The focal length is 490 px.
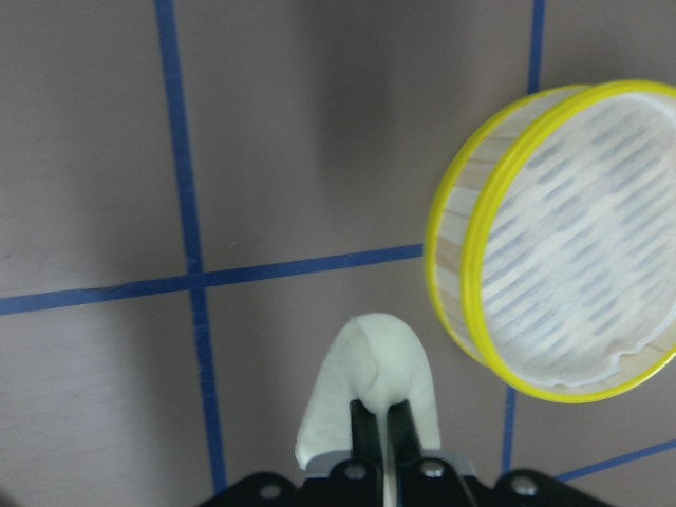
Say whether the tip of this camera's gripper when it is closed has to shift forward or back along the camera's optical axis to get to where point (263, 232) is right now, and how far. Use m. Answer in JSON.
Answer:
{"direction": "forward", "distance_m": 0.154}

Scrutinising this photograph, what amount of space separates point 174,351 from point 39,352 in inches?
3.05

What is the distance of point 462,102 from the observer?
1.088ft

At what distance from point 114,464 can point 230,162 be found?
0.215m

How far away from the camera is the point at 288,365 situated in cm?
34.4

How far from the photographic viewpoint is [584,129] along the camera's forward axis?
12.41 inches

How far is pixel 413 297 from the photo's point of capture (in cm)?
36.0

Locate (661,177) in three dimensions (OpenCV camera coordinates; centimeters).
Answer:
(22.2, -5.2, 33.9)

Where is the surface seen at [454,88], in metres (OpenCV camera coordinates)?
(0.075, -0.110, 0.327)

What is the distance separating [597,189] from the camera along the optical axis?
33.1 centimetres

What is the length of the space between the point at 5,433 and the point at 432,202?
0.312 meters

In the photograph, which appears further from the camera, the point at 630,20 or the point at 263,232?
the point at 630,20

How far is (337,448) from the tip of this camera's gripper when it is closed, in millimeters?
17

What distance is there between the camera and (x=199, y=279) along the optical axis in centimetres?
31.0

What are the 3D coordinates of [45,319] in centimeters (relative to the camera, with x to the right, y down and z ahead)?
(-17.6, 4.0, 28.9)

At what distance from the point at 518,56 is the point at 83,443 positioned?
0.387 m

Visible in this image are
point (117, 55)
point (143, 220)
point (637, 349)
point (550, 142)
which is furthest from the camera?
point (637, 349)

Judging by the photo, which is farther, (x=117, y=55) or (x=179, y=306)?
(x=179, y=306)

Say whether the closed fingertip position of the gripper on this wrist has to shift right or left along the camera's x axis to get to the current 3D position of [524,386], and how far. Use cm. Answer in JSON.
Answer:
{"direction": "right", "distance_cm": 10.7}

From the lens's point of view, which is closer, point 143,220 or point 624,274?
point 143,220

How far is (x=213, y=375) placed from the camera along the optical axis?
1.081 feet

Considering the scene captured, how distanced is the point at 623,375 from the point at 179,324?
30.0cm

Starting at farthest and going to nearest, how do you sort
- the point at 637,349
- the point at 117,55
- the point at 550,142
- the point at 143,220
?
the point at 637,349 > the point at 550,142 > the point at 143,220 > the point at 117,55

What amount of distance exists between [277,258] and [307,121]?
8.9 cm

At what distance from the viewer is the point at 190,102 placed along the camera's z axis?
0.283 meters

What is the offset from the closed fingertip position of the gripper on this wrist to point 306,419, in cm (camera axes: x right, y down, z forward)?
(-2.6, 0.6, 2.7)

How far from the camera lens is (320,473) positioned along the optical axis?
0.399 ft
